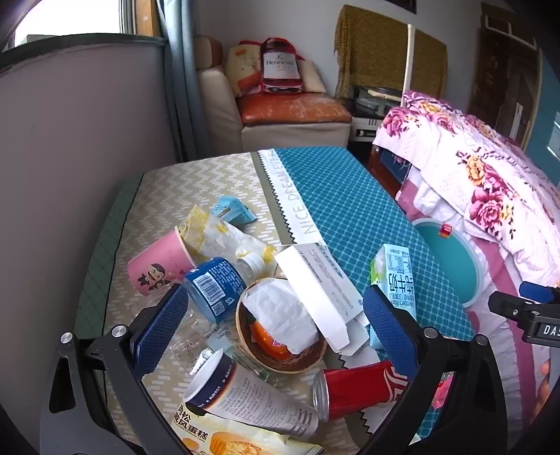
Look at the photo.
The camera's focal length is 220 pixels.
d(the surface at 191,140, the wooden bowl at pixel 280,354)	109.2 cm
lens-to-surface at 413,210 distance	62.5 cm
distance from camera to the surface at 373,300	9.7 cm
